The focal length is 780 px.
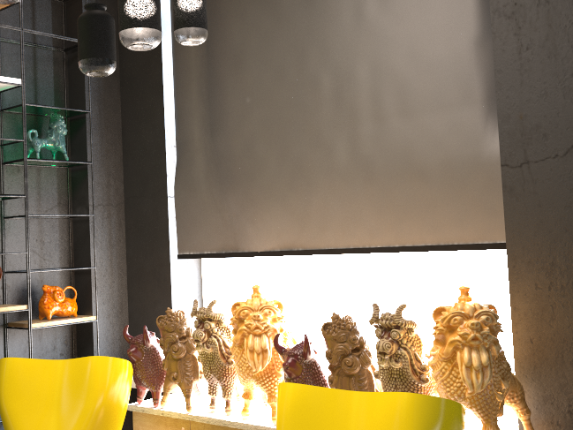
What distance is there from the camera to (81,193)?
5.10 m

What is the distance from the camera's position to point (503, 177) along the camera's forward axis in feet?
11.1

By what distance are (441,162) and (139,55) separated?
2375mm

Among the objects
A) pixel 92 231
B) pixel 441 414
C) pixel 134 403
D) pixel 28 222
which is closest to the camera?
pixel 441 414

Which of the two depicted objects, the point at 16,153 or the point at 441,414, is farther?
the point at 16,153

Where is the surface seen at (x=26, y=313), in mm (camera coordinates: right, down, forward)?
(-1633, 622, 4855)

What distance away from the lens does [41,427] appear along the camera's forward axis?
141 inches

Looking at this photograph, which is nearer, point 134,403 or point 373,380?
point 373,380

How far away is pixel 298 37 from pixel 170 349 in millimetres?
1837

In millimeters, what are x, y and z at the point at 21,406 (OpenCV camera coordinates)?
(-1231, 890, 3598)

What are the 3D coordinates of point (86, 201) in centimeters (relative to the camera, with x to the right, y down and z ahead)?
(-132, -9, 507)

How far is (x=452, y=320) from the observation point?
2.99 metres

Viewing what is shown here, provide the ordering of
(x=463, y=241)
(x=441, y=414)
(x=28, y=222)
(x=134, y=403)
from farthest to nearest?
(x=28, y=222) → (x=134, y=403) → (x=463, y=241) → (x=441, y=414)

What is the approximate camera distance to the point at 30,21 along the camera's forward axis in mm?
4984

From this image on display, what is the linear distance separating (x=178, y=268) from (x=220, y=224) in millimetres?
527

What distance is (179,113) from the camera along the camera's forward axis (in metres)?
4.95

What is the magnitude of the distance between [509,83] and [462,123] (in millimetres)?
412

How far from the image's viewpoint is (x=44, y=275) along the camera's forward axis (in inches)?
196

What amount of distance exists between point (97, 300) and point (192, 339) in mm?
1141

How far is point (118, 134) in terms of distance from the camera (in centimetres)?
528

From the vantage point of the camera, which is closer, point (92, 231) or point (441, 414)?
point (441, 414)

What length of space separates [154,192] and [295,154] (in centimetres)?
119

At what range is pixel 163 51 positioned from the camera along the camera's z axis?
505 cm
